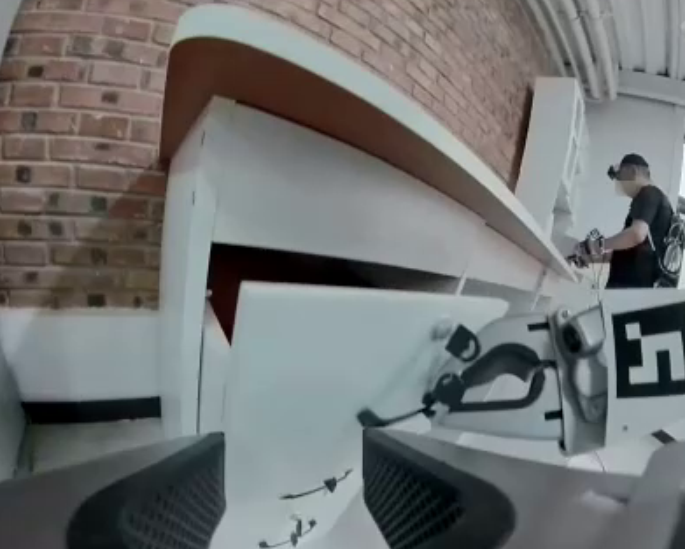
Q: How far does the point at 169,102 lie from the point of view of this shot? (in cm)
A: 13.1 centimeters
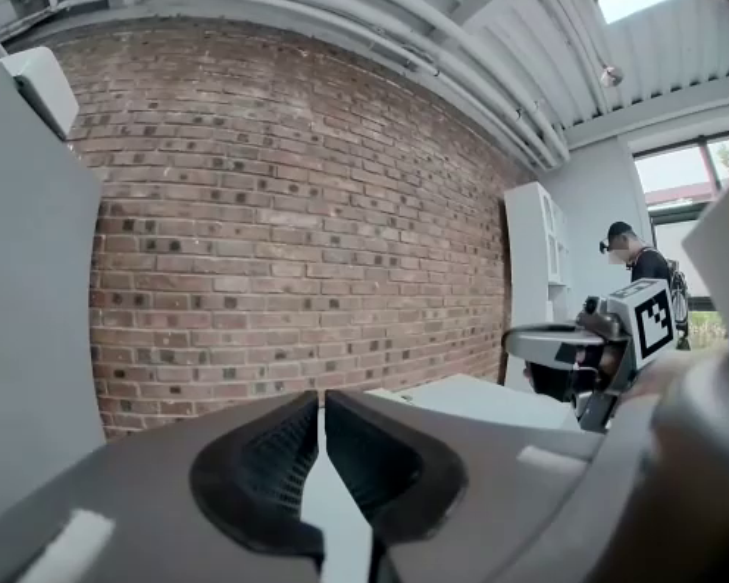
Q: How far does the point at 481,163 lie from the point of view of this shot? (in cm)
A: 146.8 centimeters
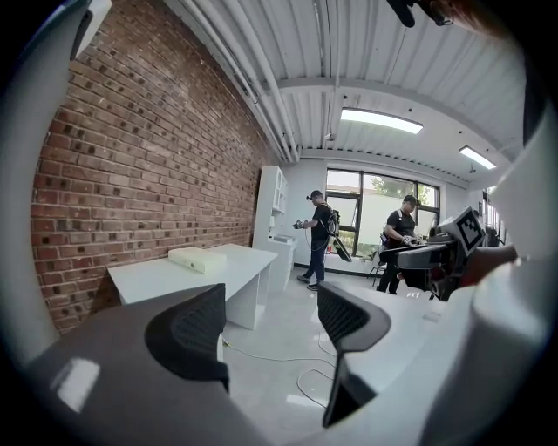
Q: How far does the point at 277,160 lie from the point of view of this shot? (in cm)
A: 296.2 centimeters
